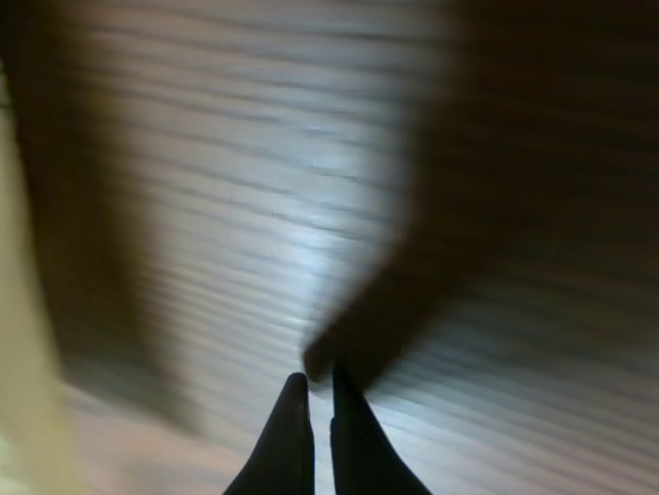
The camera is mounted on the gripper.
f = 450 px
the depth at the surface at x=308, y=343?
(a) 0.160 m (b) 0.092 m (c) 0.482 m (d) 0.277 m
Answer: (b) 0.092 m
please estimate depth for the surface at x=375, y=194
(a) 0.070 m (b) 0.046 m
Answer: (a) 0.070 m
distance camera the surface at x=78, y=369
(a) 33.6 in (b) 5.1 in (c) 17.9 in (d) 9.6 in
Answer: (b) 5.1 in
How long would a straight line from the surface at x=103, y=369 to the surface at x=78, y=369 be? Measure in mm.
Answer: 12 mm
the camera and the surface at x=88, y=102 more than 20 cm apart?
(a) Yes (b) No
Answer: (b) No
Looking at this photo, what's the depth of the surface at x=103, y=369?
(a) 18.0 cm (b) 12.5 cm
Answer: (b) 12.5 cm
